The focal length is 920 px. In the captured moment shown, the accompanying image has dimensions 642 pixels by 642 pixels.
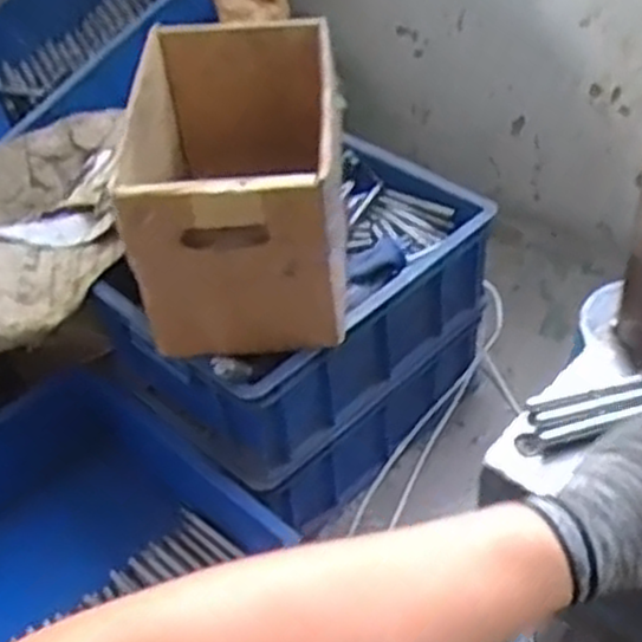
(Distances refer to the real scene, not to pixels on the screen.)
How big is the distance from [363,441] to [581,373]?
44.4 centimetres

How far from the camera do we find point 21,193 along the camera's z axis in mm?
1235

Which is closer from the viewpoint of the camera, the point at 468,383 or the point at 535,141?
the point at 468,383

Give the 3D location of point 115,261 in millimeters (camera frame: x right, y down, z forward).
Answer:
(-223, -64, 1045)

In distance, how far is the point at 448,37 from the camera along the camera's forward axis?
140.3 cm

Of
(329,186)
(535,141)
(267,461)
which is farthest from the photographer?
(535,141)

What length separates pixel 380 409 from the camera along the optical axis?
3.532 ft

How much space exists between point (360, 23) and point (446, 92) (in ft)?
0.615

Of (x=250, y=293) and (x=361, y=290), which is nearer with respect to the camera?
(x=250, y=293)

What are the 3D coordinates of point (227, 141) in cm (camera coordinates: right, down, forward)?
(-10.2, -20.1, 105.8)

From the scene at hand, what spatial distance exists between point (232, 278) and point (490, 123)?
72.4 centimetres

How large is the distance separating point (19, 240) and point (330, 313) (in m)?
0.399

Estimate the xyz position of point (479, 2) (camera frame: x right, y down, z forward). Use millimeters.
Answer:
(232, -462, 1342)

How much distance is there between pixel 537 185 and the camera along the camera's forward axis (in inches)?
56.24

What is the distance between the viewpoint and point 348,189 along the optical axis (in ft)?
3.874

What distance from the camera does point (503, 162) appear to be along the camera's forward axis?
1.448 m

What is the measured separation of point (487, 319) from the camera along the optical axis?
114.7cm

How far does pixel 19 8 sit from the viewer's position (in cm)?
140.6

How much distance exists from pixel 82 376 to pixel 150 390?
3.37 inches

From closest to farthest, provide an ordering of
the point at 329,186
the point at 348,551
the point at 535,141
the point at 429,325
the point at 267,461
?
the point at 348,551 → the point at 329,186 → the point at 267,461 → the point at 429,325 → the point at 535,141

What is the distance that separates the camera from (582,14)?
124.0 cm

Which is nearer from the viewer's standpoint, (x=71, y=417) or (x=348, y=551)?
(x=348, y=551)

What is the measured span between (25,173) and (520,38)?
27.76 inches
